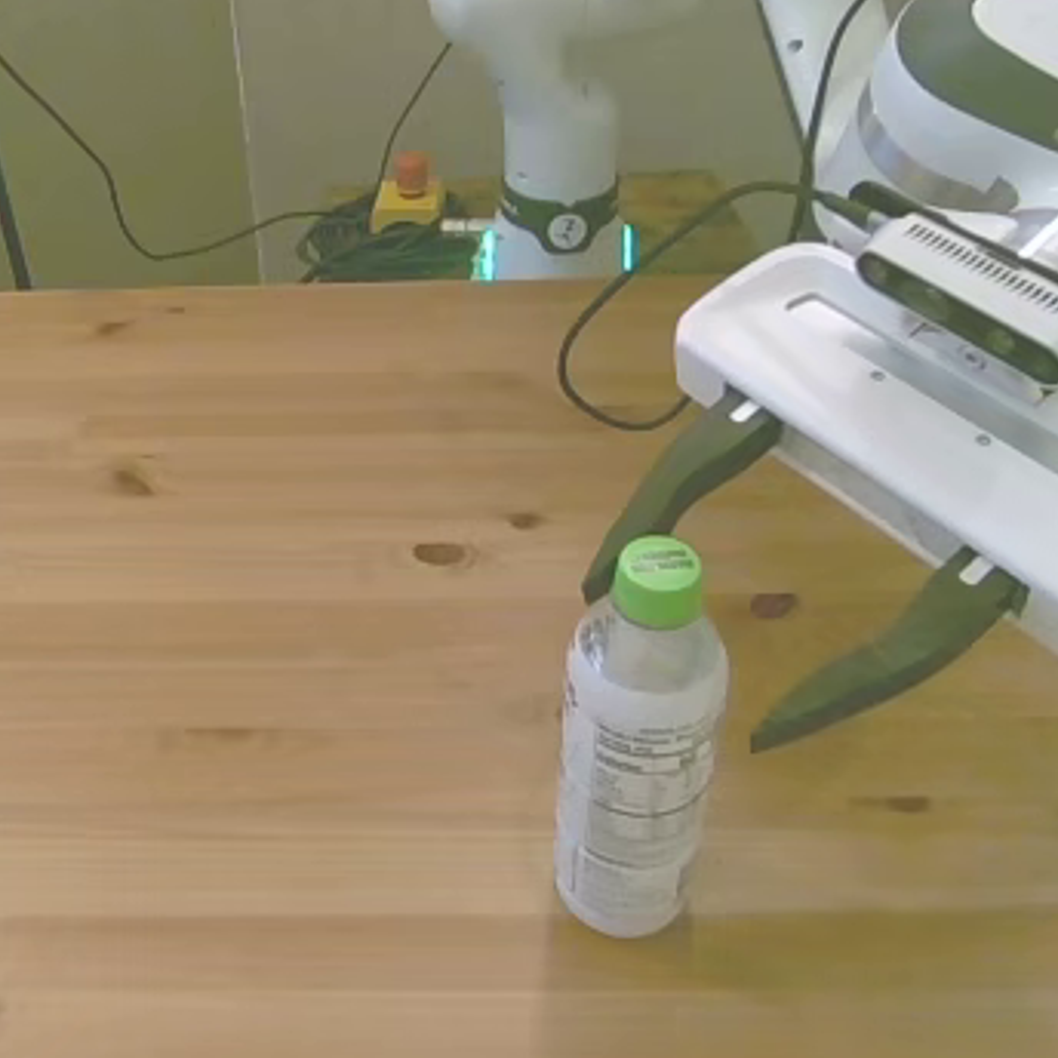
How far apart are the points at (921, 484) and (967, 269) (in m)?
0.088
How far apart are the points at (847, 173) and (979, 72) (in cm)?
8.4
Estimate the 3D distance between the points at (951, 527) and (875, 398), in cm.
5.7
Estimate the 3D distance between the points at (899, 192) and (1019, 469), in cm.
15.4
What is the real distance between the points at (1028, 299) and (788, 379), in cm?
8.6
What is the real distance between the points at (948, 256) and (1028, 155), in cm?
5.5
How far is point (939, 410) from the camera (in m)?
0.437
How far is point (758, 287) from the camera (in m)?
0.494
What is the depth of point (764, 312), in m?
0.488
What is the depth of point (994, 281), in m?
0.439
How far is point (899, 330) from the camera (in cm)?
46.5
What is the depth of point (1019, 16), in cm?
47.9
